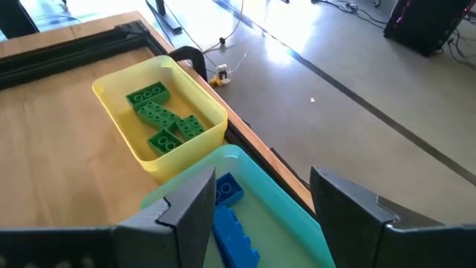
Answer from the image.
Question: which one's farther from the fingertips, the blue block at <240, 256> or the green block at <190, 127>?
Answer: The green block.

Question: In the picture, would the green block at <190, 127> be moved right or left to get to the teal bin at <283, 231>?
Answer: Right.

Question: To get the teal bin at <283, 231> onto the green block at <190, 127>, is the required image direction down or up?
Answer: Up.

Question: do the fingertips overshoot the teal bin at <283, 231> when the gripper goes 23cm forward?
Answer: Yes.

